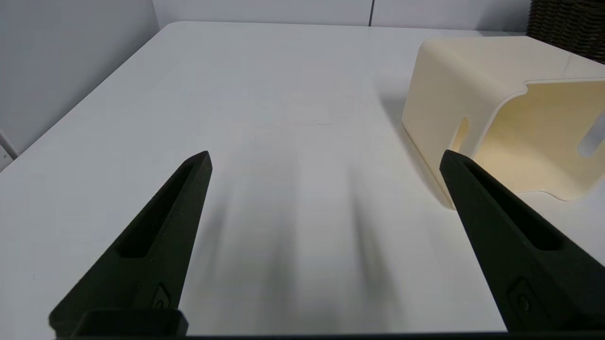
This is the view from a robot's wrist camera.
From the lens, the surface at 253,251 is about 202 millimetres away.
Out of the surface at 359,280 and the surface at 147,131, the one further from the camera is the surface at 147,131.
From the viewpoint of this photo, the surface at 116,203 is 231 millimetres away.
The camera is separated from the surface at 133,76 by 396 millimetres.
